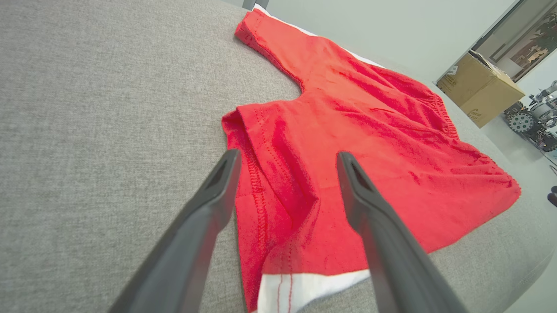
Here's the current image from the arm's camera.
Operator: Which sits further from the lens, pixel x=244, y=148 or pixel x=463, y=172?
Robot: pixel x=463, y=172
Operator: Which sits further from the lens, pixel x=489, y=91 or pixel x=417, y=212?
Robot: pixel x=489, y=91
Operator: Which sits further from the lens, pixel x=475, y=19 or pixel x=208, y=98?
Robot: pixel x=475, y=19
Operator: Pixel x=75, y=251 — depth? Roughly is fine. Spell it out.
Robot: ten centimetres
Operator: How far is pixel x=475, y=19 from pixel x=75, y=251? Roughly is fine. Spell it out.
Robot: one hundred twenty-two centimetres
